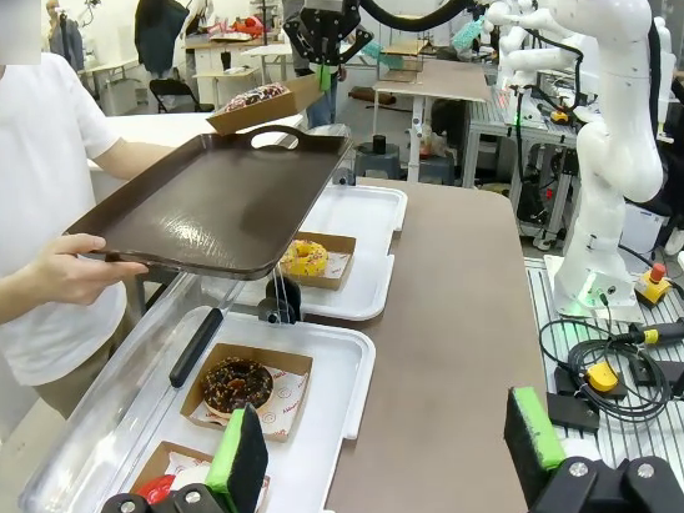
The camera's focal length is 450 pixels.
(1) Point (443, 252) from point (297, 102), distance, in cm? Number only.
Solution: 43.0
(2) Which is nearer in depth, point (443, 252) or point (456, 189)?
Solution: point (443, 252)
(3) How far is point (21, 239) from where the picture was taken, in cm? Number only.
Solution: 54.4
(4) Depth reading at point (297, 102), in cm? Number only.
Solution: 58.8
